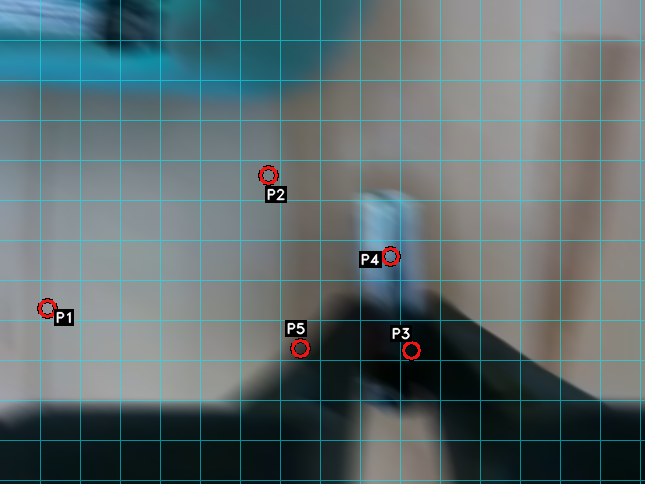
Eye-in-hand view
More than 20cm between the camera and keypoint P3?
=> No.
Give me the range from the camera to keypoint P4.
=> 8.9cm.
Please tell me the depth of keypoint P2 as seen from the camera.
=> 8.8cm.
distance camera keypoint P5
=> 7.7cm.
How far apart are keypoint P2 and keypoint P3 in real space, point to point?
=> 4.6cm.
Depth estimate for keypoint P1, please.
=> 9.2cm.
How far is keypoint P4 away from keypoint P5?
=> 2.7cm.
